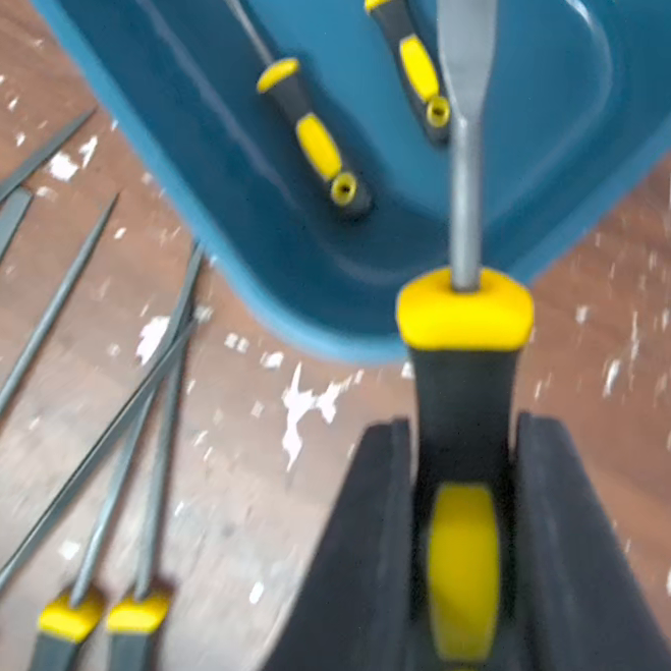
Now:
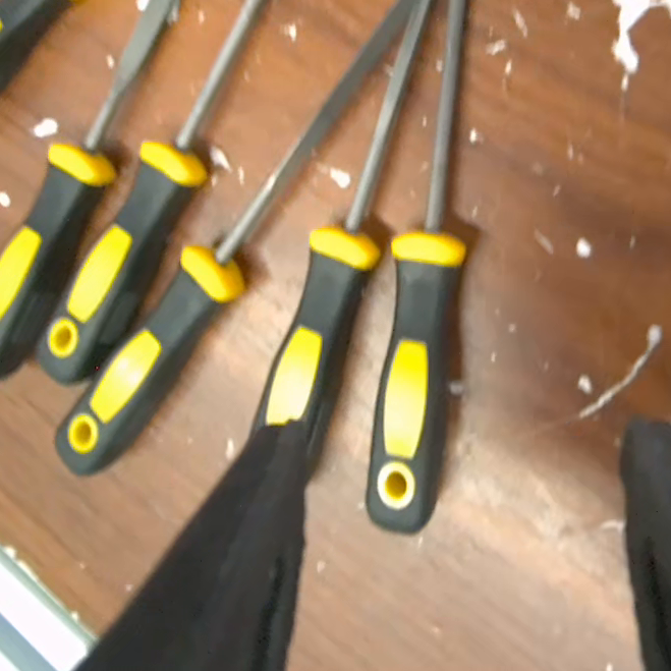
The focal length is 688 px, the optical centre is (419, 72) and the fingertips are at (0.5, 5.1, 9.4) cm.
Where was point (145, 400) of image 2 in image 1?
out of view
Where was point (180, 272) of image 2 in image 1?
out of view
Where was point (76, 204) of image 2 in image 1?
out of view
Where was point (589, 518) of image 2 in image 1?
out of view
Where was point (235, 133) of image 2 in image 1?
out of view
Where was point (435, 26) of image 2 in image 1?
[153, 421]
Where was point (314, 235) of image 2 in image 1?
[42, 614]
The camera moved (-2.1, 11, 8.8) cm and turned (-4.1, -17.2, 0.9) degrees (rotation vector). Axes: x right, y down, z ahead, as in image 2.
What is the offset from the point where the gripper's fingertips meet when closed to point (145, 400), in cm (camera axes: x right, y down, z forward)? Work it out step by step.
Match in image 1: out of view, so can't triangulate
Estimated depth ≈ 17.4 cm
Right of the camera ≈ -7.0 cm
Down from the camera ≈ 7.8 cm
From the fingertips = (right, down, depth) - fingertips = (-7.0, 7.8, 17.4) - (0.5, 5.1, 9.4) = (-7.5, 2.7, 8.0) cm
Between the fingers? no
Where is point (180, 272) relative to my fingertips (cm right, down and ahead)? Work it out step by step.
Match in image 1: out of view, so can't triangulate
Estimated depth ≈ 17.7 cm
Right of the camera ≈ -6.2 cm
Down from the camera ≈ 4.8 cm
From the fingertips = (right, down, depth) - fingertips = (-6.2, 4.8, 17.7) - (0.5, 5.1, 9.4) = (-6.7, -0.3, 8.3) cm
Between the fingers? no
